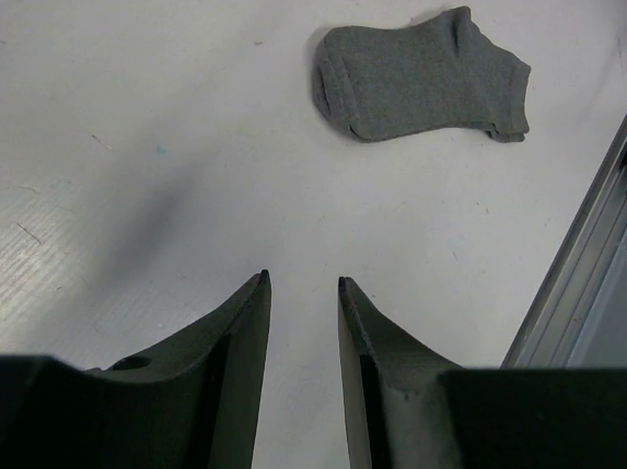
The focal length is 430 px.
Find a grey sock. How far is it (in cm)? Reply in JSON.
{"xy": [432, 74], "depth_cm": 35.9}
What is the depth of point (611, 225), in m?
0.50
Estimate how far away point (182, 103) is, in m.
0.27
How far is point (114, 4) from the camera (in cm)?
25.7
